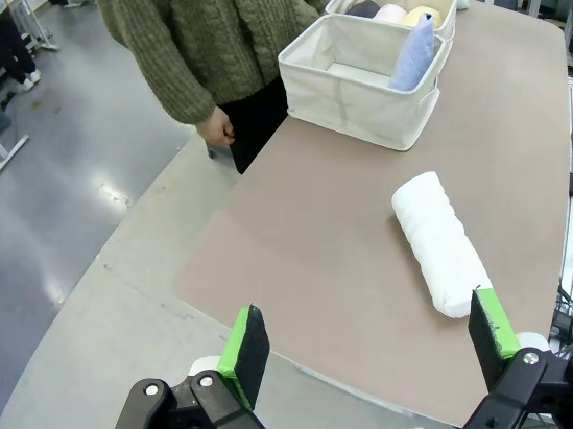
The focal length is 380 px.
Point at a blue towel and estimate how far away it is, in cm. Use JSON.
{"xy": [418, 51], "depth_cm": 65.8}
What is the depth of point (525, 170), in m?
0.663
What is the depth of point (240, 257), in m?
0.607
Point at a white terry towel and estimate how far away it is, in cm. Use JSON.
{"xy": [452, 268], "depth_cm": 49.1}
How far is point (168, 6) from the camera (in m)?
0.630
